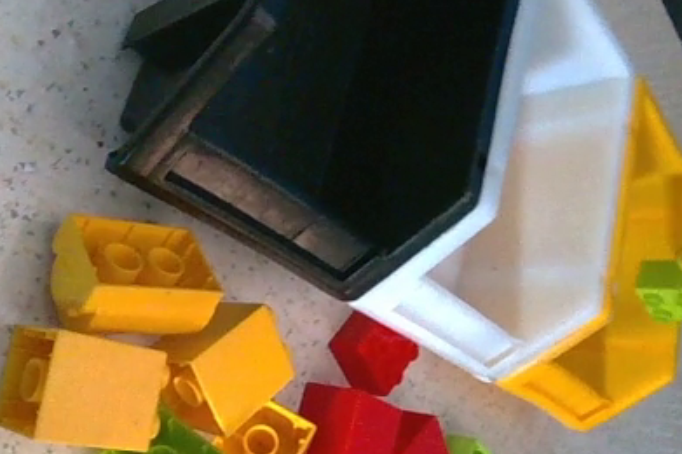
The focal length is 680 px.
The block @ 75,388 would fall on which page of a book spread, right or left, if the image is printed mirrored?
right
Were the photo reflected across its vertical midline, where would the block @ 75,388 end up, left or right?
right
